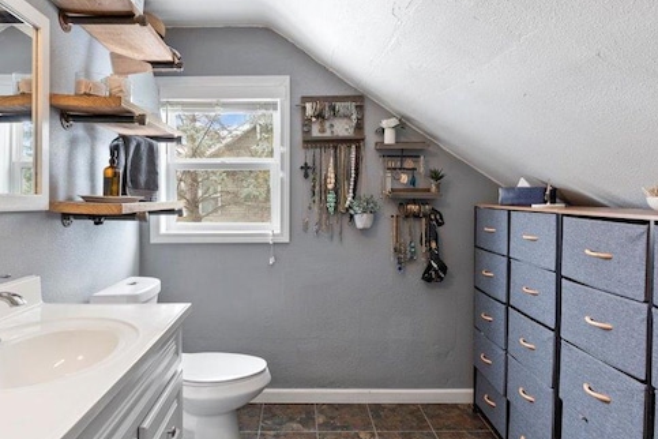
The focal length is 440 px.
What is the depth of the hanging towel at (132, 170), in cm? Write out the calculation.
Edge pixels: (134, 136), (134, 195)
Actual span: about 28.5 cm
Span in the image = 195 - 136 = 59 px
Distance from the camera = focal length * actual span / span in the image = 440 * 28.5 / 59 = 212.5 cm
